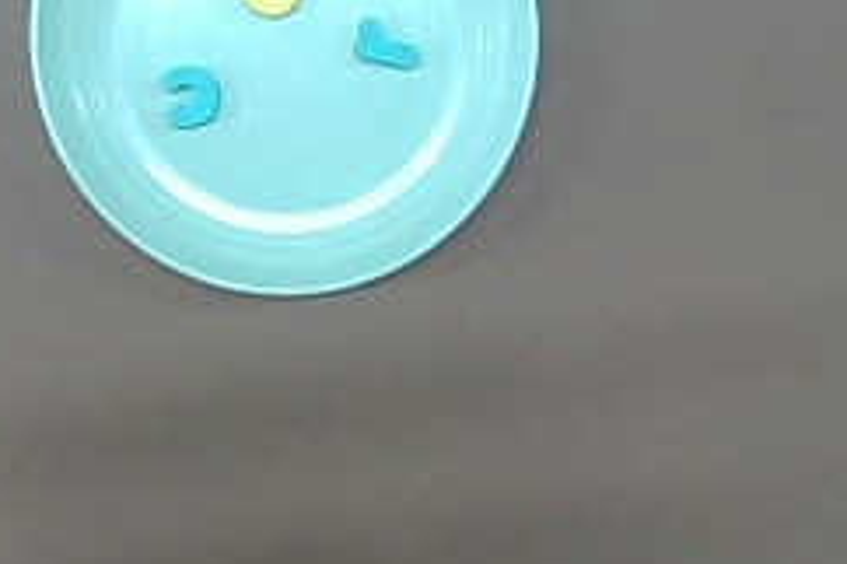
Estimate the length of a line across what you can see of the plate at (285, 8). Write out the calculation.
True size ≈ 19.6 cm
Opposite edges: (33, 35), (537, 35)
Apparent size = 537 − 33 = 504 px
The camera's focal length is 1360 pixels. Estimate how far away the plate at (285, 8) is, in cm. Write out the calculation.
Distance = focal length × true size / apparent size = 1360 × 19.6 / 504 = 52.9 cm
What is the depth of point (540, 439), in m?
0.584
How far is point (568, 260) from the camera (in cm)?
56.8
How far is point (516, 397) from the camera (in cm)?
58.0
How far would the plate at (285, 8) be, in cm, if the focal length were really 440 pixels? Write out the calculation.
Distance = focal length × true size / apparent size = 440 × 19.6 / 504 = 17.1 cm
